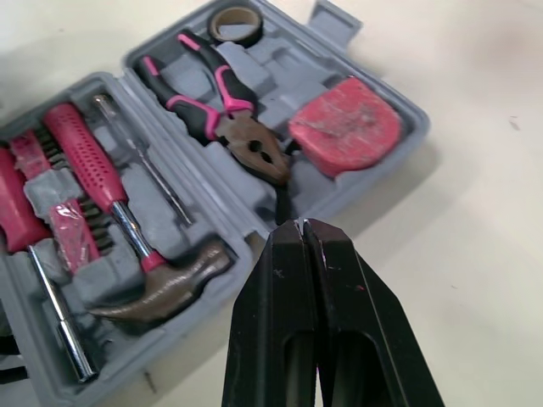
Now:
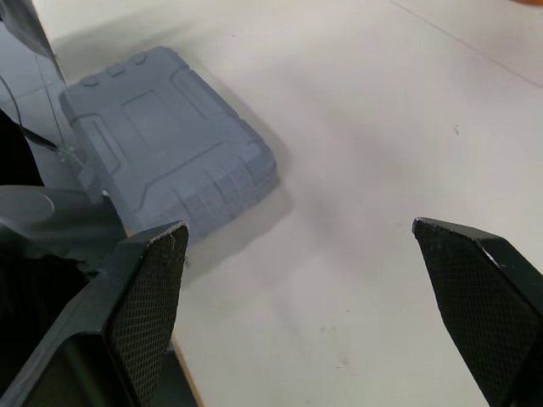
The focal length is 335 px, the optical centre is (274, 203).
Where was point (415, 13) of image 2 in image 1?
out of view
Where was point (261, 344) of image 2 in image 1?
out of view
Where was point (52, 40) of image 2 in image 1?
out of view
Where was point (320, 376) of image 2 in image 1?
out of view
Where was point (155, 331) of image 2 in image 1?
on the gripper
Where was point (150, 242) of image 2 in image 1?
on the gripper
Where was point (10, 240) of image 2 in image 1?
out of view
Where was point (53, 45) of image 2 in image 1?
out of view
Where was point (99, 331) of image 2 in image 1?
on the gripper
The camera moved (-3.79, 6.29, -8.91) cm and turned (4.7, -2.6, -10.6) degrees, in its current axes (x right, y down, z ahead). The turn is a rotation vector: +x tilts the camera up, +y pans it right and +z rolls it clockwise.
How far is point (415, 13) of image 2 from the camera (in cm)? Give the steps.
Same point in image 1: out of view, so can't triangulate
Depth by eye ≈ 40.2 cm
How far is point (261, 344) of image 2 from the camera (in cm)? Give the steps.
Same point in image 1: out of view, so can't triangulate
Depth by eye ≈ 21.6 cm
